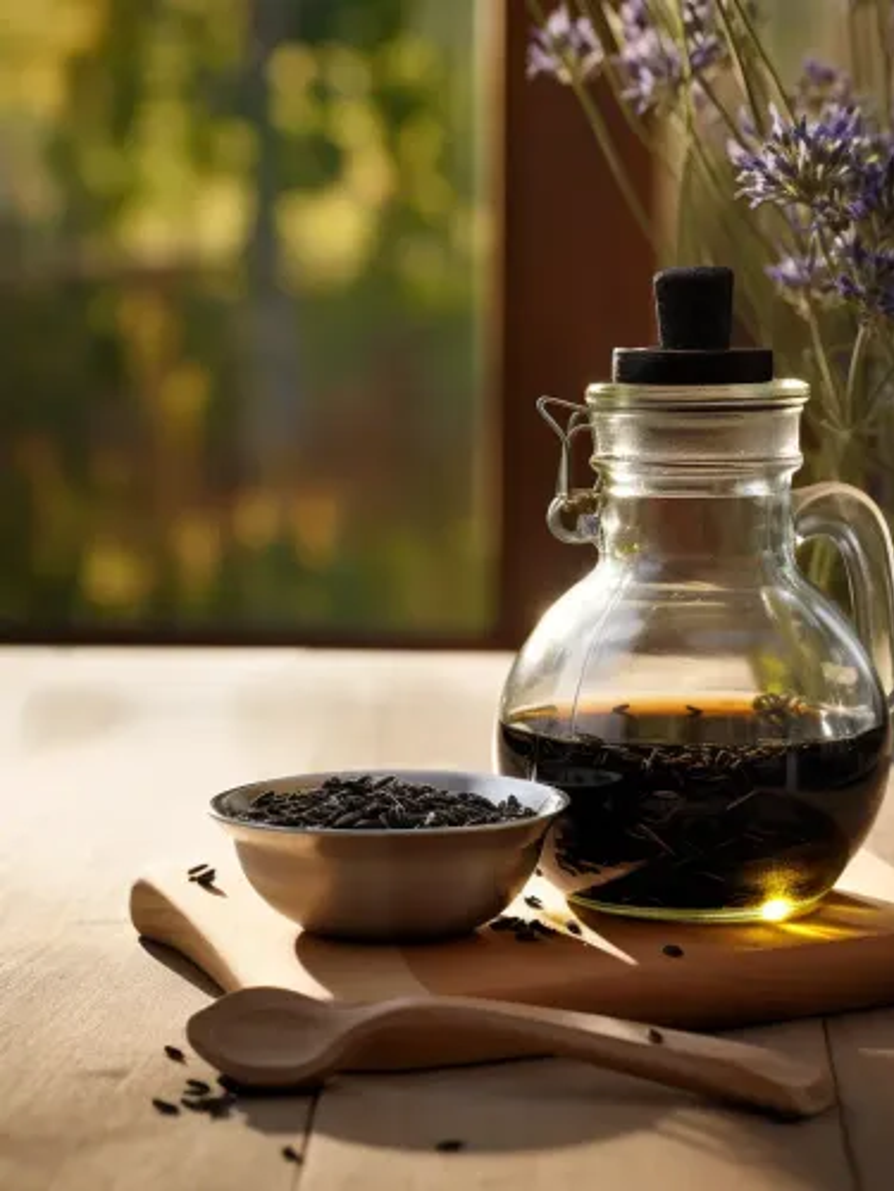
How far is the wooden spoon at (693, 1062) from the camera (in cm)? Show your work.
Edge pixels: (185, 1034), (813, 1066)
Actual span across the view ~ 15.7 cm
Span in the image = sqrt((813 - 185)**2 + (1066 - 1034)**2) = 629 px
Focal length ~ 3050 px
Distance = focal length * actual span / span in the image = 3050 * 15.7 / 629 = 76.1 cm
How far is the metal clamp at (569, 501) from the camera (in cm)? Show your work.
Edge pixels: (564, 399), (576, 545)
Actual span across the view ~ 4.5 cm
Span in the image = sqrt((576 - 564)**2 + (545 - 399)**2) = 146 px
Distance = focal length * actual span / span in the image = 3050 * 4.5 / 146 = 94.0 cm
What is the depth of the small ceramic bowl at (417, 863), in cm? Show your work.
Edge pixels: (211, 809), (564, 809)
Actual span across the view ~ 9.7 cm
Span in the image = 564 - 211 = 353 px
Distance = focal length * actual span / span in the image = 3050 * 9.7 / 353 = 83.8 cm
